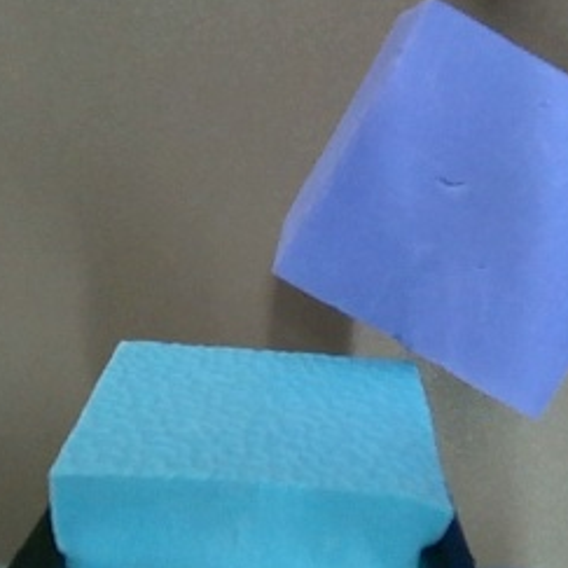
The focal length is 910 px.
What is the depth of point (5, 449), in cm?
24.2
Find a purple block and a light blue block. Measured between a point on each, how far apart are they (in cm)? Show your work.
Purple block: at (482, 202), depth ~ 17.1 cm
Light blue block: at (248, 506), depth ~ 12.9 cm
Difference in the image plane ~ 6.0 cm
Depth difference = 17.1 - 12.9 = 4.2 cm
Total distance = sqrt(difference in the image plane**2 + depth difference**2) = sqrt(6.0**2 + 4.2**2) = 7.3 cm
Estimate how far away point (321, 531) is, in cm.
13.0
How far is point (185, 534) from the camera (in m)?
0.130
